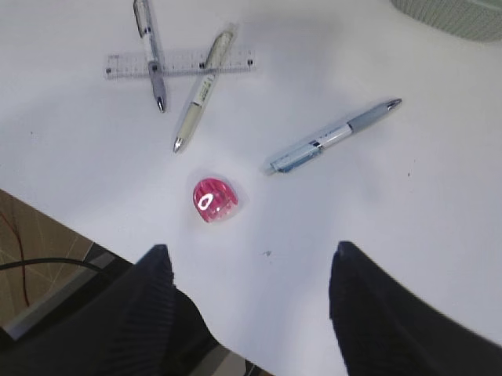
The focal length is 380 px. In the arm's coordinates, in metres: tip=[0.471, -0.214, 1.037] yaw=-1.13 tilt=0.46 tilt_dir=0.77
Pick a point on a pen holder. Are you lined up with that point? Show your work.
Pen holder: pixel (474, 19)
Going straight down, the gripper lands at: (285, 201)
Error right in the picture ≈ 0.161 m
Error up in the picture ≈ 0.155 m
Picture right, in the arm's axes = (cos(yaw), sin(yaw)) = (cos(-1.13), sin(-1.13)) = (0.427, -0.904)
Picture up, in the arm's axes = (-sin(yaw), cos(yaw)) = (0.904, 0.427)
Move = error right × picture right + error up × picture up = 0.161 × (0.427, -0.904) + 0.155 × (0.904, 0.427) = (0.209, -0.079) m
Target = tip + move = (0.471, -0.214) + (0.209, -0.079) = (0.680, -0.293) m
Distance to move = √(0.209² + (-0.079)²) = 0.223 m
Lined up (within 0.02 m)? 0.223 ≥ 0.02, so no
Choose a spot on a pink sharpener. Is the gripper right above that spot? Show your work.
Pink sharpener: pixel (215, 199)
Going straight down, the gripper lands at: (285, 201)
Error right in the picture ≈ -0.067 m
Error up in the picture ≈ 0.002 m
Picture right, in the arm's axes = (cos(yaw), sin(yaw)) = (cos(-1.13), sin(-1.13)) = (0.427, -0.904)
Picture up, in the arm's axes = (-sin(yaw), cos(yaw)) = (0.904, 0.427)
Move = error right × picture right + error up × picture up = -0.067 × (0.427, -0.904) + 0.002 × (0.904, 0.427) = (-0.027, 0.061) m
Target = tip + move = (0.471, -0.214) + (-0.027, 0.061) = (0.444, -0.153) m
Distance to move = √((-0.027)² + 0.061²) = 0.067 m
Lined up (within 0.02 m)? 0.067 ≥ 0.02, so no
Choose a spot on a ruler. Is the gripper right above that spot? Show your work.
Ruler: pixel (180, 62)
Going straight down, the gripper lands at: (285, 201)
Error right in the picture ≈ -0.110 m
Error up in the picture ≈ 0.144 m
Picture right, in the arm's axes = (cos(yaw), sin(yaw)) = (cos(-1.13), sin(-1.13)) = (0.427, -0.904)
Picture up, in the arm's axes = (-sin(yaw), cos(yaw)) = (0.904, 0.427)
Move = error right × picture right + error up × picture up = -0.110 × (0.427, -0.904) + 0.144 × (0.904, 0.427) = (0.083, 0.161) m
Target = tip + move = (0.471, -0.214) + (0.083, 0.161) = (0.554, -0.053) m
Distance to move = √(0.083² + 0.161²) = 0.181 m
Lined up (within 0.02 m)? 0.181 ≥ 0.02, so no
